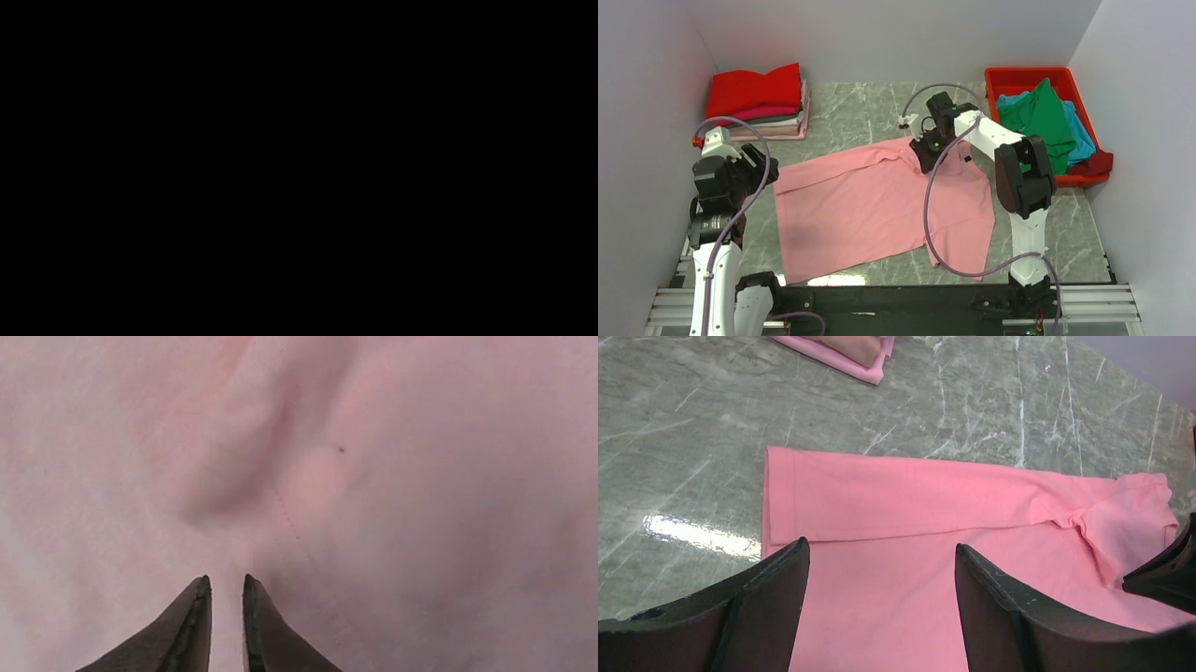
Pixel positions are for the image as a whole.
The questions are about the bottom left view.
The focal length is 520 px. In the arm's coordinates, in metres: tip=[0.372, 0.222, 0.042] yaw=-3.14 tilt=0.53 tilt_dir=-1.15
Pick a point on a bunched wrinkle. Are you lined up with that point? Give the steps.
Bunched wrinkle: pixel (233, 436)
Where the gripper would land: (245, 553)
Error right in the picture ~ -0.002 m
Error up in the picture ~ 0.040 m
Picture right, in the arm's axes = (cos(yaw), sin(yaw)) = (cos(-3.14), sin(-3.14)) = (-1.000, -0.002)
Picture up, in the arm's axes = (-sin(yaw), cos(yaw)) = (0.002, -1.000)
Move = error right * picture right + error up * picture up = -0.002 * (-1.000, -0.002) + 0.040 * (0.002, -1.000) = (0.002, -0.040) m
Target = tip + move = (0.372, 0.222) + (0.002, -0.040) = (0.374, 0.182) m
Length of the move = sqrt(0.002**2 + (-0.040)**2) = 0.040 m
Lined up (within 0.02 m)? 0.040 >= 0.02, so no
